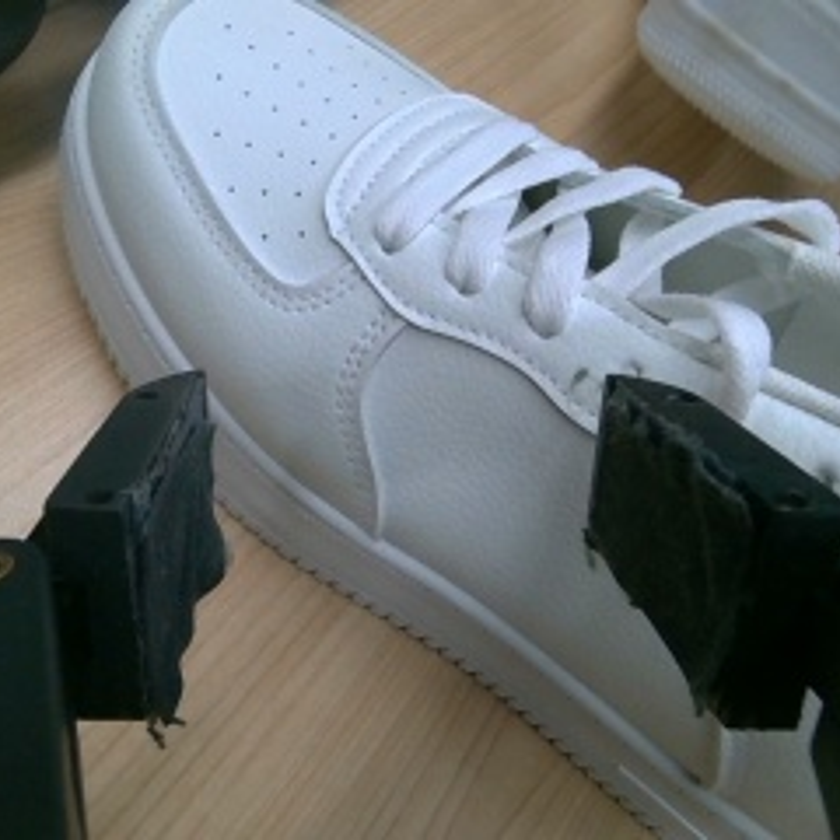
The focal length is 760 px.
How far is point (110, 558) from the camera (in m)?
0.07
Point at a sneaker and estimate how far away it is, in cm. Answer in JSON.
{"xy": [327, 253], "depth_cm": 14.6}
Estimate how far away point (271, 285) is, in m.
0.15
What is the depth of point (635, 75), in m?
0.31
